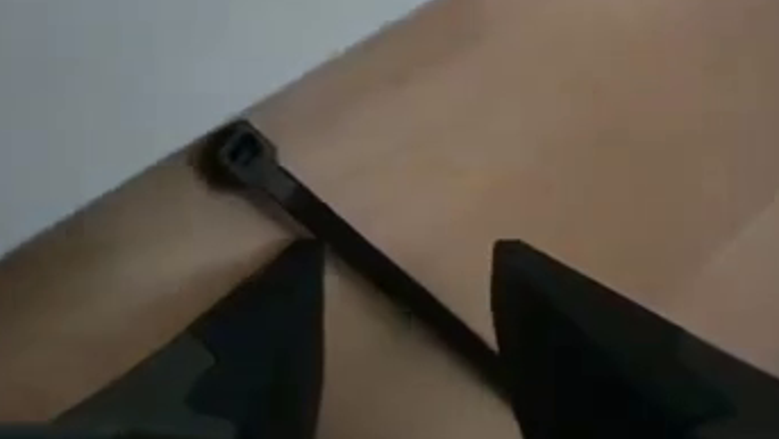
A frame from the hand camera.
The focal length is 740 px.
Gripper-frame vertical error to the ziptie at <346, 249>? Answer in a sentence. In tool coordinates, the vertical delta from the gripper's pointing axis to the ziptie at <346, 249> is 4 millimeters up.
What is the lateral distance, with direction, from the gripper tips to the ziptie at <346, 249>? Answer in a sentence. The arm's lateral step to align the jaws with the ziptie at <346, 249> is 10 millimeters to the left.
